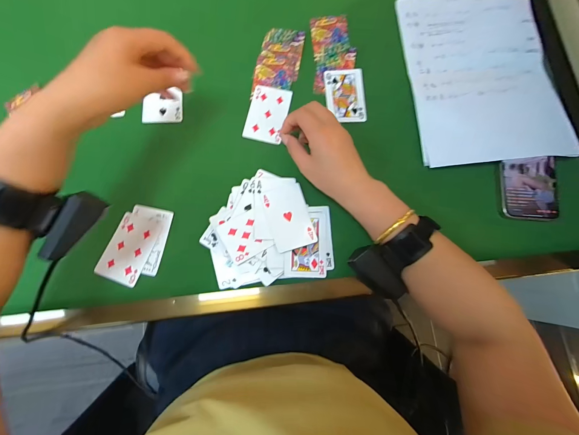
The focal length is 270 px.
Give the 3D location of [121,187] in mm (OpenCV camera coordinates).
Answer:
(-233, -41, 382)

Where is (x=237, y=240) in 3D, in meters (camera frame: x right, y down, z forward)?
(-0.068, 0.030, 0.360)

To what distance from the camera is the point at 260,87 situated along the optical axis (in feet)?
1.37

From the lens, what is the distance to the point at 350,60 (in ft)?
1.41

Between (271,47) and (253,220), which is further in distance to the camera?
(271,47)

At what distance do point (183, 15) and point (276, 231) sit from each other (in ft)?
2.92

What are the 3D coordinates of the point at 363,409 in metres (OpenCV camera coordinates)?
(0.066, 0.171, 0.245)

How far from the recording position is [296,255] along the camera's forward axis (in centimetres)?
36.5

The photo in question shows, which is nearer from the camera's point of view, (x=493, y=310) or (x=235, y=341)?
(x=493, y=310)

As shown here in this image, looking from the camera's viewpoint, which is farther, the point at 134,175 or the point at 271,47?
the point at 271,47

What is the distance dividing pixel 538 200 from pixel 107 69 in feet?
1.80

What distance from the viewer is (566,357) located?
1.05 meters

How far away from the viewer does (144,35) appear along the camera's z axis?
0.27 meters

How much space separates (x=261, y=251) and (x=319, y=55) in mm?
321

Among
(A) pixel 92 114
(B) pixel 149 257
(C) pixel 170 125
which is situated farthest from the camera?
(C) pixel 170 125

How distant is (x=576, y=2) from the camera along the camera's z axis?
0.48 meters

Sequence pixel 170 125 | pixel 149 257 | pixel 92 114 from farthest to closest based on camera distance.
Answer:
pixel 170 125 → pixel 149 257 → pixel 92 114

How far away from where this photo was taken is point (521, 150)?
0.40 m

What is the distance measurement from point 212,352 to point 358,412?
0.24 meters

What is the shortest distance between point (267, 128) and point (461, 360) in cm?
37.5

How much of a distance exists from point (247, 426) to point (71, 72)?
32.5cm

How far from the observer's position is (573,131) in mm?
397

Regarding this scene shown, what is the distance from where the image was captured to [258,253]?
36.1cm
